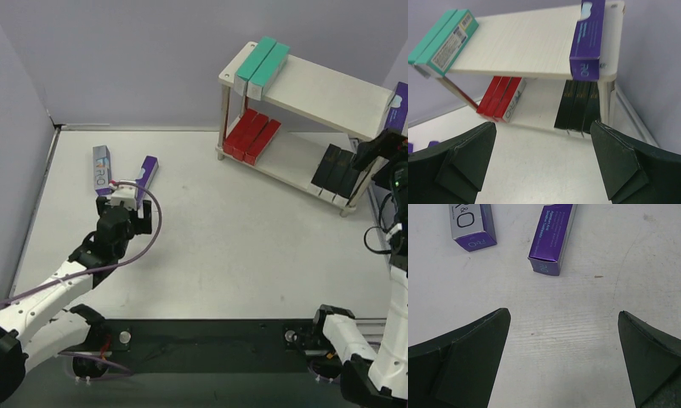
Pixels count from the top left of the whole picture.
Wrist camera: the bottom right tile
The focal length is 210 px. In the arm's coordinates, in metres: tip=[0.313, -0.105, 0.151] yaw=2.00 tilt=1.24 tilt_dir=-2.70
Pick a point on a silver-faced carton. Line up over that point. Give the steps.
Silver-faced carton: pixel (468, 204)
Spot straight below the gripper: (571, 339)
Error right in the image ≈ -0.152 m
Error up in the image ≈ 0.187 m
Image right, in the arm's axes = (cos(yaw), sin(yaw)) = (cos(2.00), sin(2.00)) = (-0.416, 0.909)
Image up, in the arm's axes = (-sin(yaw), cos(yaw)) = (-0.909, -0.416)
Move = error right × image right + error up × image up = -0.152 × (-0.416, 0.909) + 0.187 × (-0.909, -0.416) = (-0.107, -0.216) m
Target = tip + move = (0.313, -0.105) + (-0.107, -0.216) = (0.206, -0.321) m
Distance to move = √((-0.107)² + (-0.216)²) = 0.241 m
Lined up before moving (within 0.02 m)? 0.241 ≥ 0.02, so no
